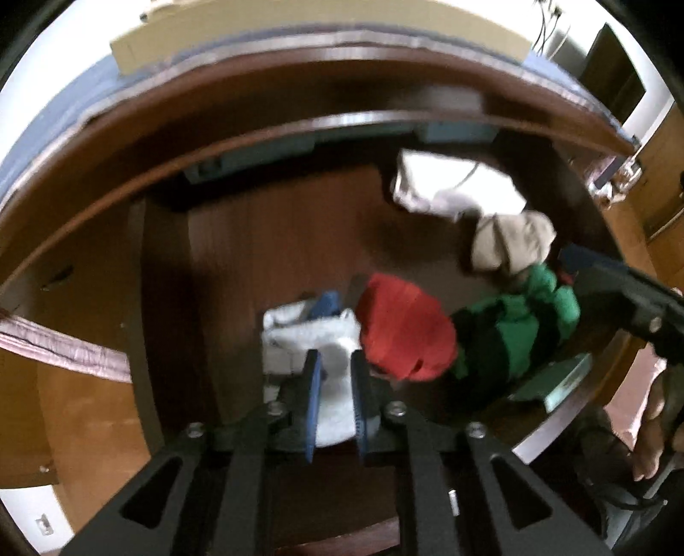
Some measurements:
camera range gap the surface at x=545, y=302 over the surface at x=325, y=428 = 29 mm
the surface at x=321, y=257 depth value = 210 mm
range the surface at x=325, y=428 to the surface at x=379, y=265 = 131 mm
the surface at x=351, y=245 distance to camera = 214 mm
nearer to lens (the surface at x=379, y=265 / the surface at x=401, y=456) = the surface at x=401, y=456
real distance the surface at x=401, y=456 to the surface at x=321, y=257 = 169 mm
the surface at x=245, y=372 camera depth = 178 mm
